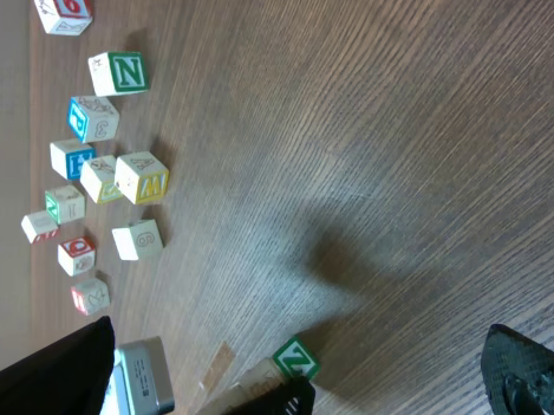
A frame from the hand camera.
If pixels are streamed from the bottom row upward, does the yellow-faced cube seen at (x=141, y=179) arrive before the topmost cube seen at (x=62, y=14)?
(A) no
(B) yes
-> B
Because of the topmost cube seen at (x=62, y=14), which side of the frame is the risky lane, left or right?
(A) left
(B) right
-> A
